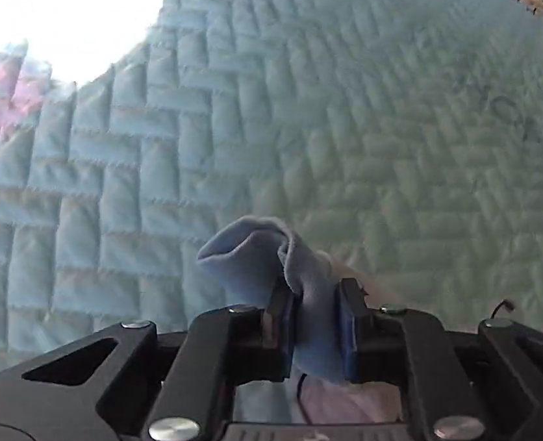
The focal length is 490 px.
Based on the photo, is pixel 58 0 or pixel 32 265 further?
pixel 58 0

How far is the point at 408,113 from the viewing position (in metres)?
0.26

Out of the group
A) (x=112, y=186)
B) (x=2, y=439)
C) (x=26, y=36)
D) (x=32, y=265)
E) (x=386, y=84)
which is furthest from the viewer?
(x=386, y=84)

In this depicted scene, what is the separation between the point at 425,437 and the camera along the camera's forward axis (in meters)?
0.06

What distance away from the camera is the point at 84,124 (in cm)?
19.0

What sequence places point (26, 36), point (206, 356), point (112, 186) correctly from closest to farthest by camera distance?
point (206, 356)
point (112, 186)
point (26, 36)

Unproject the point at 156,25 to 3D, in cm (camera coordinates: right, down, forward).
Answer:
(-6.3, -10.2, 23.8)

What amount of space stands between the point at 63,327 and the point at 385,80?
222 millimetres

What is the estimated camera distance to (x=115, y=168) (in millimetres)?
183

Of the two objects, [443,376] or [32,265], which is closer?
[443,376]

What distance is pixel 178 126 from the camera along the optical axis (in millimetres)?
204

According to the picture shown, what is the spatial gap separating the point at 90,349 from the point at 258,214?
0.11 metres

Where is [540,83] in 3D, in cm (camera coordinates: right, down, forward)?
(22.3, -11.1, 34.7)

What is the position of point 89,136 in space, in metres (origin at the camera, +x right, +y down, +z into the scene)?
(-0.075, -0.033, 0.188)

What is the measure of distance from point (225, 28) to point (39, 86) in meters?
0.11

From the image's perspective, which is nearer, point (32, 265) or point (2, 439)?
point (2, 439)

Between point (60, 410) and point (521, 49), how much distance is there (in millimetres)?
437

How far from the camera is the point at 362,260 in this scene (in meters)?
0.19

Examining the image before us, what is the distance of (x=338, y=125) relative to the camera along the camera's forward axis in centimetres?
23.7

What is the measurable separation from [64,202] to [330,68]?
165 millimetres

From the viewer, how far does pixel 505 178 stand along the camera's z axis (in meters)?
0.26

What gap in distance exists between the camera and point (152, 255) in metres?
0.17

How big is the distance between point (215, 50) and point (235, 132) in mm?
58
